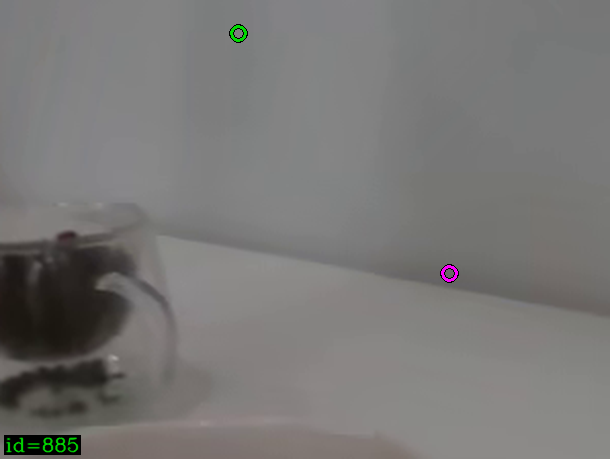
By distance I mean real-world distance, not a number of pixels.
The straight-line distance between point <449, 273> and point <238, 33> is 18.2 centimeters.
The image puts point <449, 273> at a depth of 66.7 centimeters.
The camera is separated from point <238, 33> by 70.5 centimeters.
